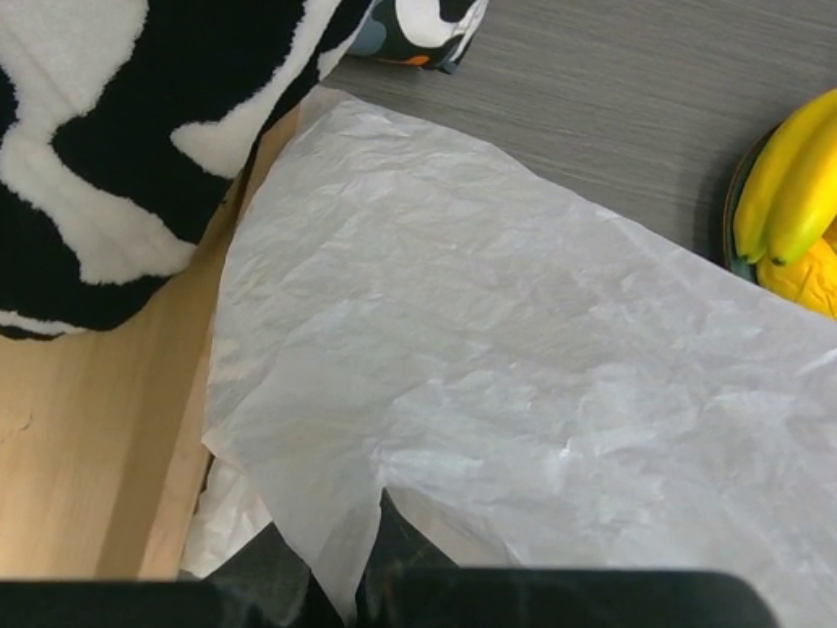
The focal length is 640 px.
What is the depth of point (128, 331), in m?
0.373
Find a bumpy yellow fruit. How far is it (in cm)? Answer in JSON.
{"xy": [815, 283], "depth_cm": 41.0}
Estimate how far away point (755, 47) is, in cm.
47.8
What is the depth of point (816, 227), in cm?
38.4
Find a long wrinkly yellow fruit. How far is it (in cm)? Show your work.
Position in the image: (800, 125)
Endpoints: (736, 243), (830, 91)
Size in the image = √((830 − 736)² + (243 − 91)²) = 179 px
Real size ≈ 11.7 cm
Distance from the camera = focal length × real size ÷ size in the image = 640 × 11.7 ÷ 179 = 41.8 cm
